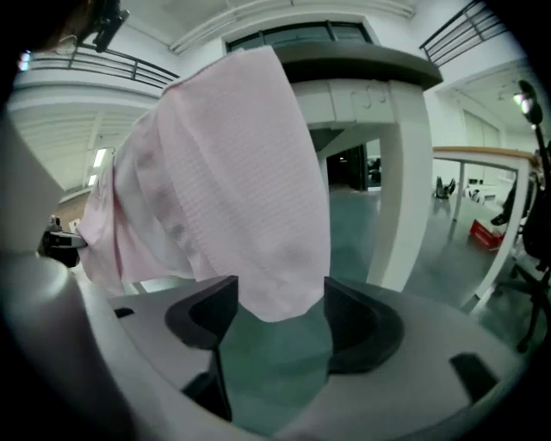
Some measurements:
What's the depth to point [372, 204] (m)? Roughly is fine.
Around 1.76 m
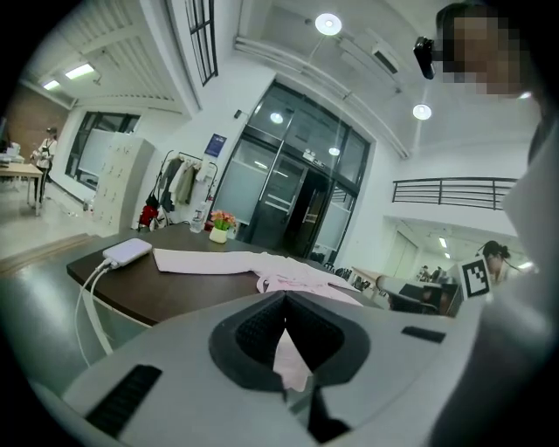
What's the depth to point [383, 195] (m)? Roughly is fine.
Around 3.52 m
